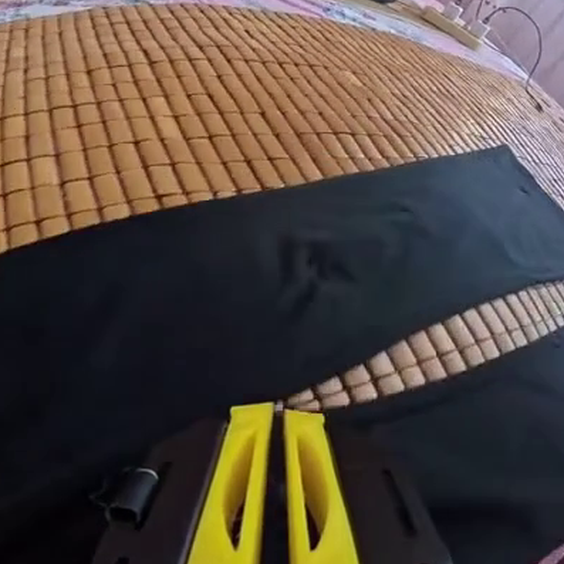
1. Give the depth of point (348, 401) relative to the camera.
Approx. 29.2 centimetres
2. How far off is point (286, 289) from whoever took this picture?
Approx. 33.1 centimetres
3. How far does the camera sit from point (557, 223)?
Approx. 59.7 centimetres
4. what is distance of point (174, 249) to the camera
Approx. 32.0 centimetres
